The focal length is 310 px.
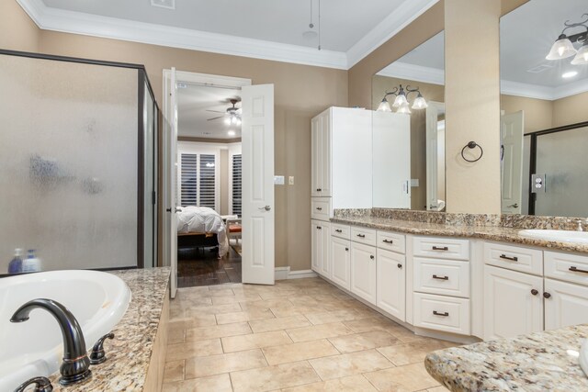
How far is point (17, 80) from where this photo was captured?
1.95 metres

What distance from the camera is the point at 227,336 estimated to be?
2365 millimetres

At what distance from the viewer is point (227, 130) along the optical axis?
8.11 metres

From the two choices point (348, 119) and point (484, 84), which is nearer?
point (484, 84)

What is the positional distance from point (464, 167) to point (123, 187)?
2641 millimetres

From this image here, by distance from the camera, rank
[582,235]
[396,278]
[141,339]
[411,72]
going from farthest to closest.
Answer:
[411,72], [396,278], [582,235], [141,339]

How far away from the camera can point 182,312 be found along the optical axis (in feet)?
9.33

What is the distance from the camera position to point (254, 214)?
3.70 metres

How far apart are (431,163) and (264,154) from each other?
1.81m

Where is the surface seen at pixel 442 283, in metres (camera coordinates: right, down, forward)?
(1.06, 0.62, 2.24)

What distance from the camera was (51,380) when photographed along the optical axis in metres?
0.83

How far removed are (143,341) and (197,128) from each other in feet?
24.2

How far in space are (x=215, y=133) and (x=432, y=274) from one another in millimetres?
7238

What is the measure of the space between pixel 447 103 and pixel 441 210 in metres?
0.94

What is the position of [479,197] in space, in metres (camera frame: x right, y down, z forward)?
(1.51, 0.01, 2.56)

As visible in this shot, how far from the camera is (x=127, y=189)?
7.00 ft

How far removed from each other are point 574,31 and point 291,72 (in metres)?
2.77

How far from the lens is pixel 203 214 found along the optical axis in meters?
5.49

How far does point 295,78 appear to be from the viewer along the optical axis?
4.04 meters

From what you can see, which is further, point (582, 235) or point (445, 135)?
point (445, 135)

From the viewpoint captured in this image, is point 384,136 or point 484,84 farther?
point 384,136

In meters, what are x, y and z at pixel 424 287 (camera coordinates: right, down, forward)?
(0.95, 0.67, 2.30)

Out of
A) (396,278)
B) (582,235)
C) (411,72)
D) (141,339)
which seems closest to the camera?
(141,339)
